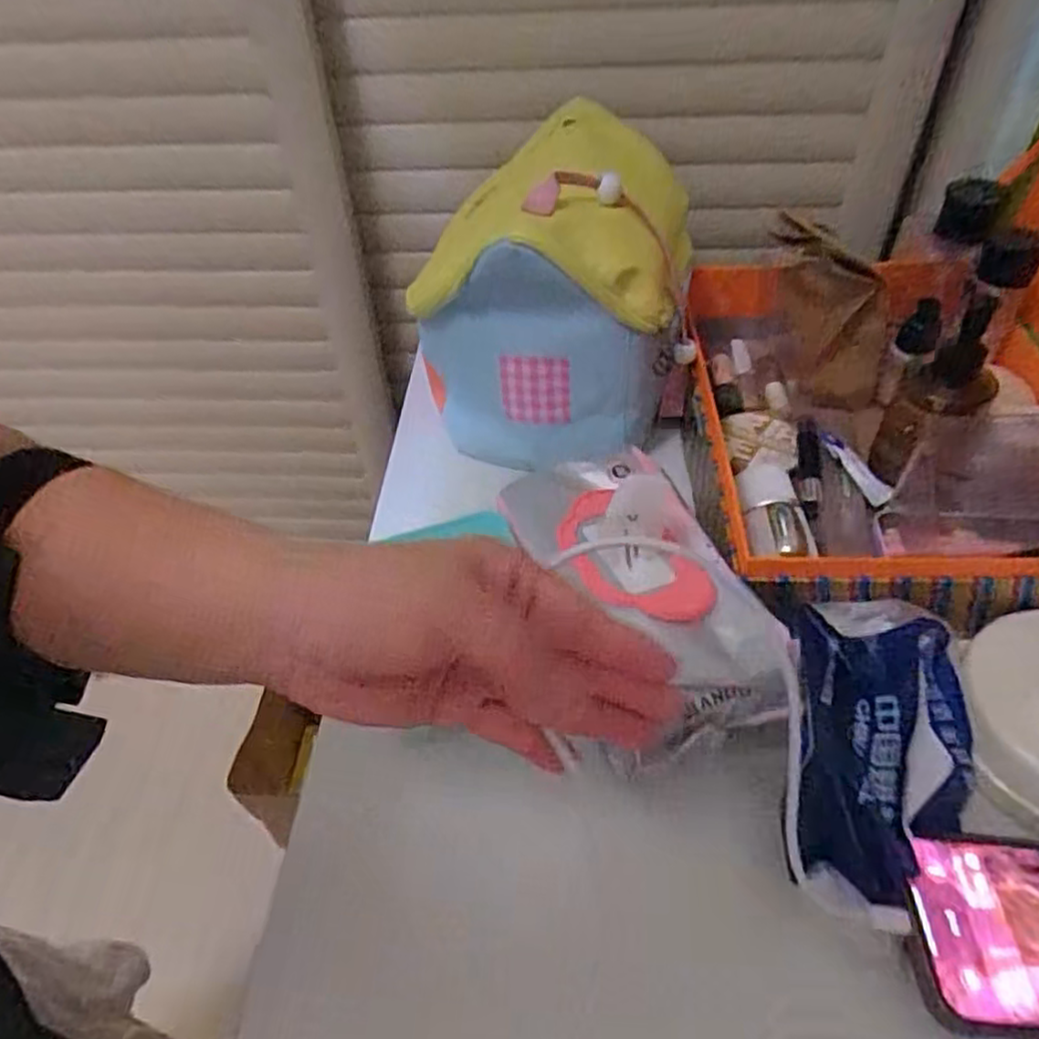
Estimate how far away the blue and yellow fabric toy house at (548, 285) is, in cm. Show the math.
Opposite edges: (574, 97), (574, 461)
Real span ≈ 26.0 cm
Apparent span = 461 − 97 = 364 px
Focal length ≈ 730 px
Depth = focal length × real span / apparent span = 730 × 26.0 / 364 = 52.1 cm
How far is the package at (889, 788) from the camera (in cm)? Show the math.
Opposite edges: (889, 601), (876, 928)
Real span ≈ 16.0 cm
Apparent span = √((889 − 876)² + (928 − 601)²) = 327 px
Depth = focal length × real span / apparent span = 730 × 16.0 / 327 = 35.7 cm
